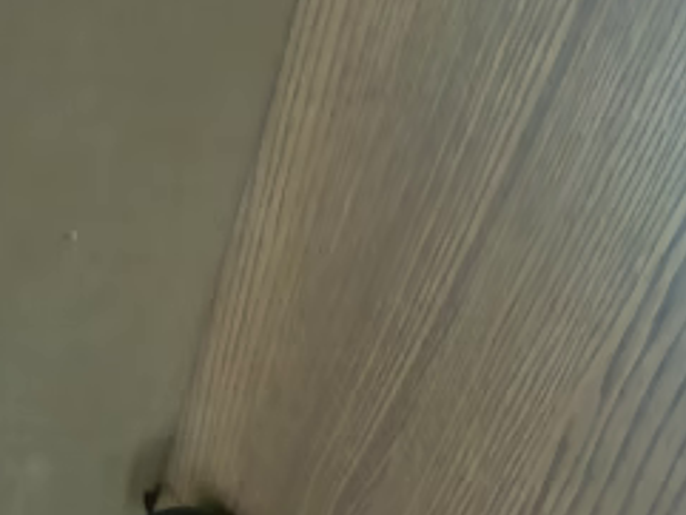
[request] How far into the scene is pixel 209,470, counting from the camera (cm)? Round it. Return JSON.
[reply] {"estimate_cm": 67}
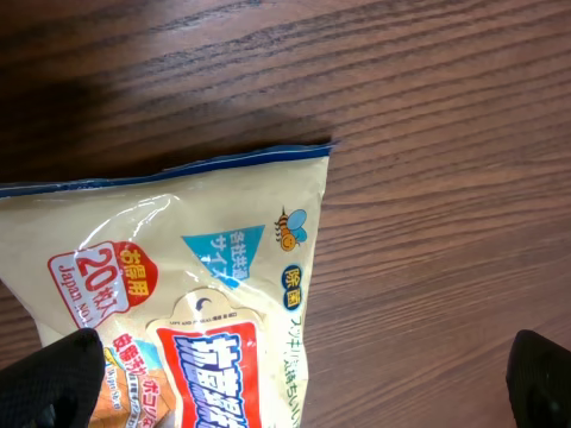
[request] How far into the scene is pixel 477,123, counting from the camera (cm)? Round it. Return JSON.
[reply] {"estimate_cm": 20}
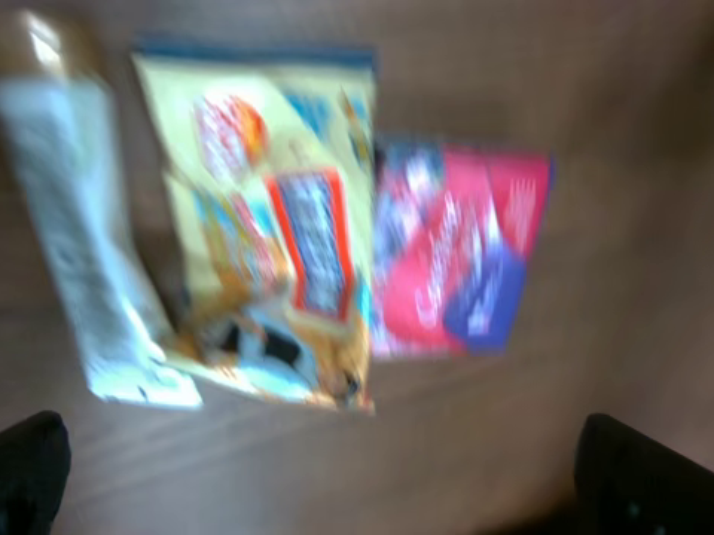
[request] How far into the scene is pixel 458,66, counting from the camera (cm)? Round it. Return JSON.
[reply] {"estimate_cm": 32}
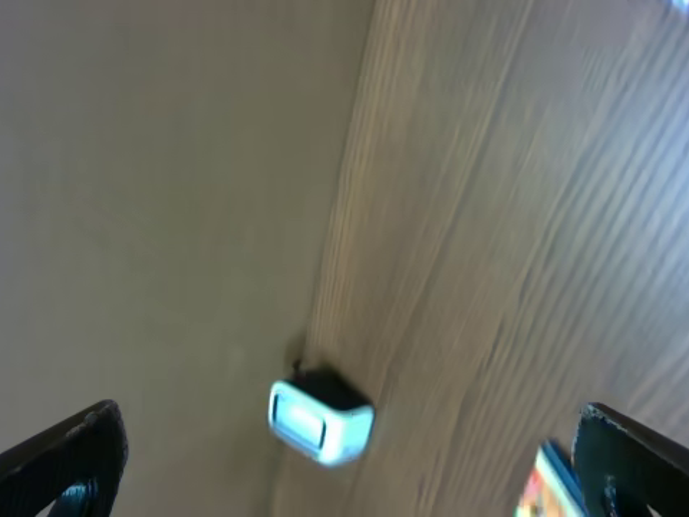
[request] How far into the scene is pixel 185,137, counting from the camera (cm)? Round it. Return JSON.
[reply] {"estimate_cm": 42}
